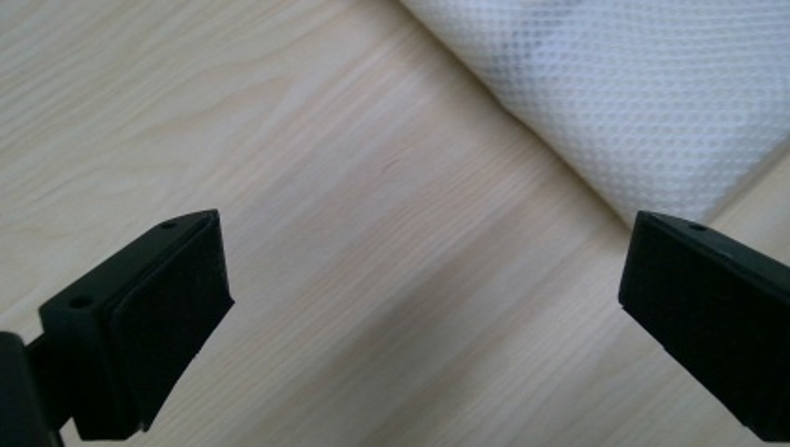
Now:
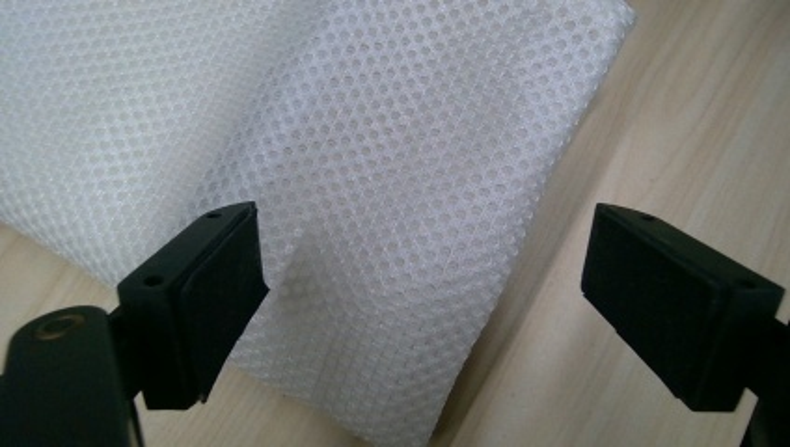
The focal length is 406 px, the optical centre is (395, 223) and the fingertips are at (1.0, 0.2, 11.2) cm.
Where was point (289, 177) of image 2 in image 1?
[609, 12]
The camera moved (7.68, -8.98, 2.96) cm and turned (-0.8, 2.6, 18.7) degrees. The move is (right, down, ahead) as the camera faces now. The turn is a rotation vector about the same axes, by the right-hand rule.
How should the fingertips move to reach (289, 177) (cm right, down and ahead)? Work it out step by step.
In image 1: (609, 12)
Lens distortion: small
With the camera's turn undone = (609, 12) rotated by (0.8, -2.6, -18.7) degrees = (510, -45)
Parallax in y = -45 - 177 = -222 px
Pixels from centre = -45 - 223 = -268 px
Depth = (focal length · move down - pixels from centre · move ahead) / parallax = (406 · (-8.98) - (-268) · 2.96) / (-222) = (-3645.88 - (-793.28)) / (-222) = -2852.6 / (-222) = 12.8 cm
Right of the camera = (x - centre x) · depth / focal length = (289 - 395) · 12.8 / 406 = -3.3 cm
Down from the camera = (y - centre y) · depth / focal length = (177 - 223) · 12.8 / 406 = -1.5 cm
Offset = (right, down, depth) - fingertips = (-3.3, -1.5, 12.8) - (1.0, 0.2, 11.2) = (-4.3, -1.7, 1.6) cm
Between the fingers? no
